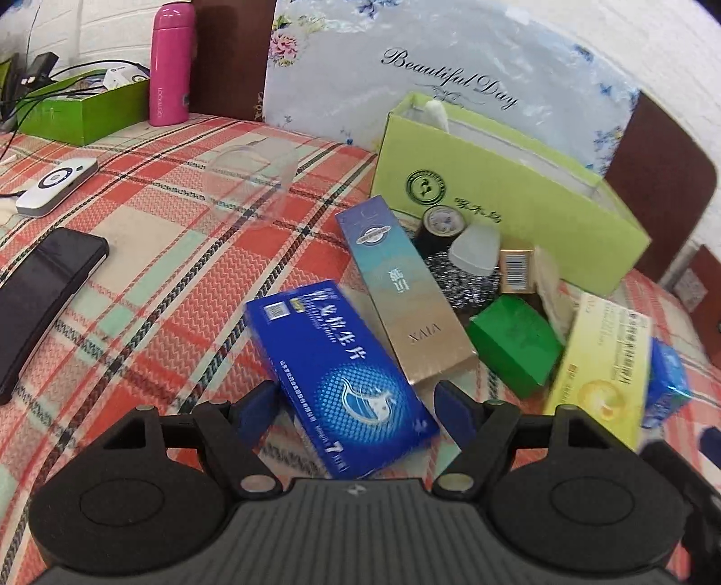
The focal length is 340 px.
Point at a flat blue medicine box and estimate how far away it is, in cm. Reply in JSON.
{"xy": [343, 378], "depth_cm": 14.4}
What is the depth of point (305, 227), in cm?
25.6
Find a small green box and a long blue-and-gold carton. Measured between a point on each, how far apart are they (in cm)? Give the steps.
Small green box: at (514, 346), depth ≈ 18.8 cm
Long blue-and-gold carton: at (400, 287), depth ≈ 19.1 cm
Offset across the image ≈ 8.0 cm
Depth offset = 19.1 - 18.8 = 0.3 cm
Straight-line distance = sqrt(offset across the image^2 + depth offset^2) = sqrt(8.0^2 + 0.3^2) = 8.0 cm
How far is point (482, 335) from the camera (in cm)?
19.4
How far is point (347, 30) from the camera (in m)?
0.31
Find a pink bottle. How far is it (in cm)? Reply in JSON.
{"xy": [171, 64], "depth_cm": 32.4}
